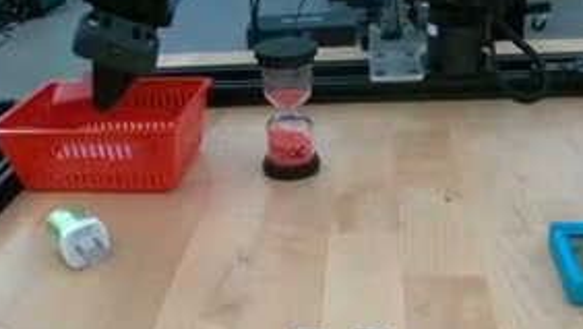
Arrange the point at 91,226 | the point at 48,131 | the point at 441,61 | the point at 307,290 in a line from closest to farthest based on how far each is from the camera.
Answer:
1. the point at 307,290
2. the point at 91,226
3. the point at 48,131
4. the point at 441,61

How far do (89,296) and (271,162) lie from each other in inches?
7.29

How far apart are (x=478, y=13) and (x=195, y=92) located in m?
0.27

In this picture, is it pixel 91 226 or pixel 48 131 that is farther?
pixel 48 131

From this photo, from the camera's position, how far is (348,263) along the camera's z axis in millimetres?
416

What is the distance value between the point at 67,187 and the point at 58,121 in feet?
0.29

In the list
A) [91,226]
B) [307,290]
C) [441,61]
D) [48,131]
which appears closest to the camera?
[307,290]

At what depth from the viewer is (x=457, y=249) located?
422 mm

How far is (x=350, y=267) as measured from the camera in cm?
41.3

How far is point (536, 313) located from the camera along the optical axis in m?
0.36

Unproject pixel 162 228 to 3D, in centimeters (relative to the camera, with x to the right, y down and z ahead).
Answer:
(-9.2, 4.6, 47.0)

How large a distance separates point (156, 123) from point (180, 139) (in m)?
0.08

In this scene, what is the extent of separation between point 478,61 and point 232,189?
0.933ft

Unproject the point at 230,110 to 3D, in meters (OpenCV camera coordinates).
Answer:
(-0.060, -0.050, 0.660)

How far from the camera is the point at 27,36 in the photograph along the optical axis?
13.417 ft

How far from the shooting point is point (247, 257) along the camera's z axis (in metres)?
0.43

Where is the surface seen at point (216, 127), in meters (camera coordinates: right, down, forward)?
(-0.071, -0.033, 0.626)

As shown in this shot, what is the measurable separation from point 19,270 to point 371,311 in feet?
0.77

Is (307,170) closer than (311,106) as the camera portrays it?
Yes

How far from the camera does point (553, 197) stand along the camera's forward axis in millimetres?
472

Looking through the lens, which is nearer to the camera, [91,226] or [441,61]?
[91,226]

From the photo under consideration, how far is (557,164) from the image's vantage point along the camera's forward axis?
51.7 cm

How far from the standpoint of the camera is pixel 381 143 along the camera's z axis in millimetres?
568
